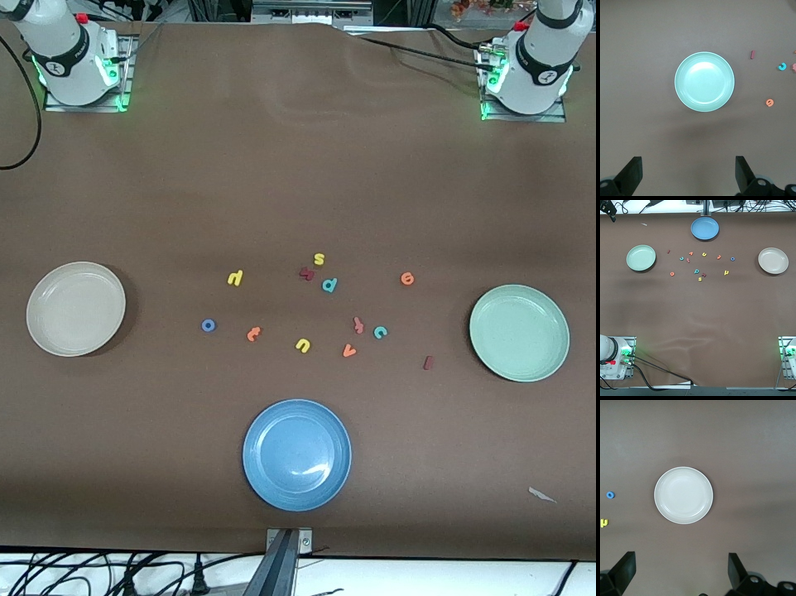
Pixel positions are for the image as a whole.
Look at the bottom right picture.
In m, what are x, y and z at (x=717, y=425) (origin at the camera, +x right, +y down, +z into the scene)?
(0.062, -0.234, 0.508)

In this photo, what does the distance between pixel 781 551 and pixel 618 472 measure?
665 mm

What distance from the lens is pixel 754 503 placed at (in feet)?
1.858

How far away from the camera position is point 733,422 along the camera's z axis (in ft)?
1.660

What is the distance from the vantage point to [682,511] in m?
0.564

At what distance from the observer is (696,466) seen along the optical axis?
53.5 cm

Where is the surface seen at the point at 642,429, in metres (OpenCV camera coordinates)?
(-0.180, -0.223, 0.508)

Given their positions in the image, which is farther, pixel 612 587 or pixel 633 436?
pixel 633 436

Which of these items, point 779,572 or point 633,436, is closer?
point 633,436

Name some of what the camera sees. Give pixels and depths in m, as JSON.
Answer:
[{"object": "beige plate", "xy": [683, 495], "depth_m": 0.552}]

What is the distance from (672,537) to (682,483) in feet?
0.690

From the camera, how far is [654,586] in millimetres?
643

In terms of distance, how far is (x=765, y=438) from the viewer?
0.518 meters

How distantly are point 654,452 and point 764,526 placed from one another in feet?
1.546

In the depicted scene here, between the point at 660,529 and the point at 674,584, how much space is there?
245 millimetres

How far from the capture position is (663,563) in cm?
61.9

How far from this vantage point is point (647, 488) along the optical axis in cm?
55.1

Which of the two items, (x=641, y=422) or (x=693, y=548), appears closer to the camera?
(x=641, y=422)
